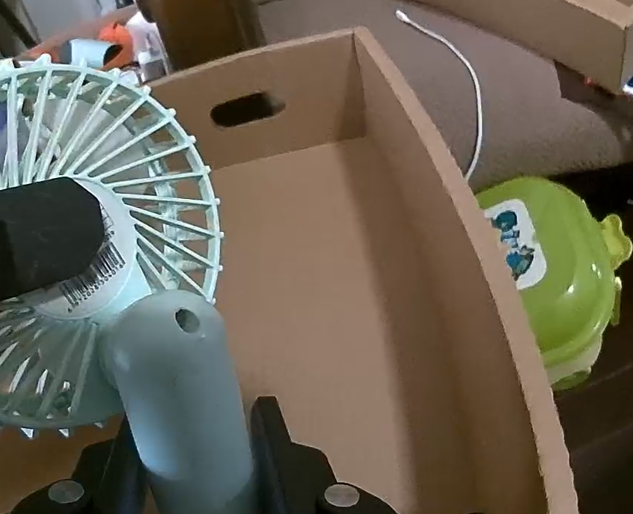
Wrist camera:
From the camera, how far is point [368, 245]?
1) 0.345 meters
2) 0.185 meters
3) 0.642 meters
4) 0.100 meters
1)
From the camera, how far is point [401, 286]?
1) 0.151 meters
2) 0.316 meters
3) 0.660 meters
2)
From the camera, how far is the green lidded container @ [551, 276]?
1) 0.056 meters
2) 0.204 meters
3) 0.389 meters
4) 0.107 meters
3)
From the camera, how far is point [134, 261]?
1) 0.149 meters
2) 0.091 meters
2)
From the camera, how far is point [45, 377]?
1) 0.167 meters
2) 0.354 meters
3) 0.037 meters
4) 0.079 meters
4)
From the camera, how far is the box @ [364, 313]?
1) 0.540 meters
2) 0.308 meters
2)
